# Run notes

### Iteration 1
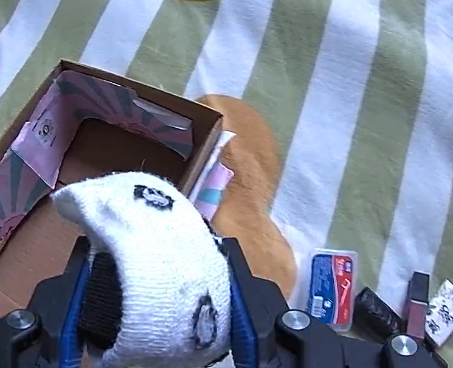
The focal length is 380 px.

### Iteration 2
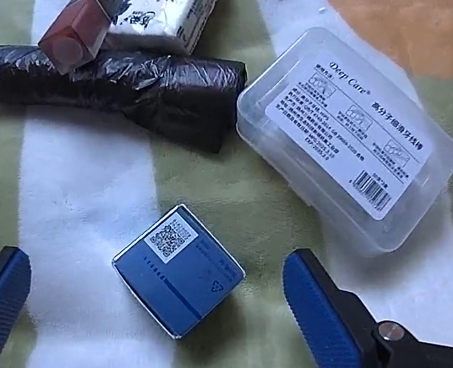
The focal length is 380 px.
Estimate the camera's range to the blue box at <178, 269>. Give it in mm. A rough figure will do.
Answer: 129
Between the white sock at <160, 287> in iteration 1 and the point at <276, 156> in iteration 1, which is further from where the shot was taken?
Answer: point at <276, 156> in iteration 1
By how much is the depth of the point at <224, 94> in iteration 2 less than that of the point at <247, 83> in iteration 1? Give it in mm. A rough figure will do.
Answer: 260
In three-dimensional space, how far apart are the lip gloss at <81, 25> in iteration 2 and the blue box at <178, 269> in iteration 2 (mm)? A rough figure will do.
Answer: 115
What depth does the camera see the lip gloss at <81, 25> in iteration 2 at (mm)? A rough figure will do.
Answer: 148
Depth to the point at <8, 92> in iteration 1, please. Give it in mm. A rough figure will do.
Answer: 391
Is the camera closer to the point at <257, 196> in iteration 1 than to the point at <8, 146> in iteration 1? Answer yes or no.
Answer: No.
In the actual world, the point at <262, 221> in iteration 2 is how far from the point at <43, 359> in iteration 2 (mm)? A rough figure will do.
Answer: 120
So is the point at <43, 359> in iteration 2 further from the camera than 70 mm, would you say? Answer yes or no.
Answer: Yes.
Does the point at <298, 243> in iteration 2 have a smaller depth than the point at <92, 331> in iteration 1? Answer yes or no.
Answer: No.
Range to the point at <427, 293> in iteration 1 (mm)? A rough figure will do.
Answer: 340
